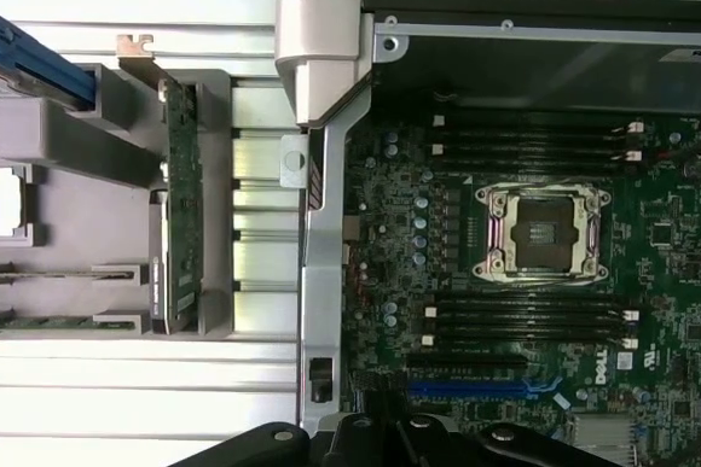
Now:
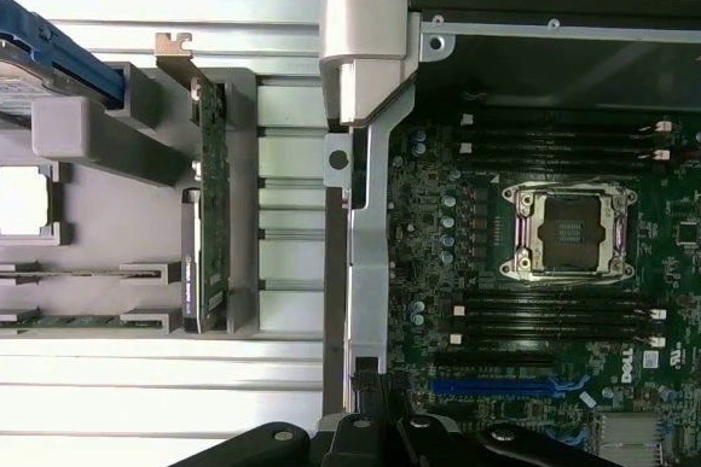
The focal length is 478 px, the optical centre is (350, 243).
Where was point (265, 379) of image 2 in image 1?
[239, 380]
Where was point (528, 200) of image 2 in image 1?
[501, 202]
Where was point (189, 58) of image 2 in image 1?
[151, 59]
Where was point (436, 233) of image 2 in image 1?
[409, 234]
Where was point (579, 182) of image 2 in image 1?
[552, 183]
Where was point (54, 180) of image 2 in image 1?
[28, 181]
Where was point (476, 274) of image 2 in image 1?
[449, 275]
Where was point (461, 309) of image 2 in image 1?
[432, 310]
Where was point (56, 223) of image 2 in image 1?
[29, 225]
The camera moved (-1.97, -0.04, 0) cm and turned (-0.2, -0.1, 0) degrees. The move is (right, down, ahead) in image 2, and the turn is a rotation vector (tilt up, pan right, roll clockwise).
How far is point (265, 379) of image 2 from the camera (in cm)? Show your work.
Same point in image 1: (239, 380)
Lens distortion: small
With the camera's turn undone = (239, 380) rotated by (0.2, 0.1, 0) degrees = (240, 378)
Disparity in x = 240 − 265 = -25 px
Pixels from centre = 240 − 350 = -110 px
Depth = (focal length × move right − pixels from centre × move ahead) / disparity = (478 × (-1.97) − (-110) × 0) / (-25) = (-941.66 − 0) / (-25) = -941.66 / (-25) = 37.7 cm
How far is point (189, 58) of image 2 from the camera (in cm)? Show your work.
Same point in image 1: (151, 59)
Lens distortion: small
With the camera's turn undone = (151, 59) rotated by (0.2, 0.1, 0) degrees = (152, 57)
Disparity in x = 152 − 189 = -37 px
Pixels from centre = 152 − 350 = -198 px
Depth = (focal length × move right − pixels from centre × move ahead) / disparity = (478 × (-1.97) − (-198) × 0) / (-37) = (-941.66 − 0) / (-37) = -941.66 / (-37) = 25.5 cm
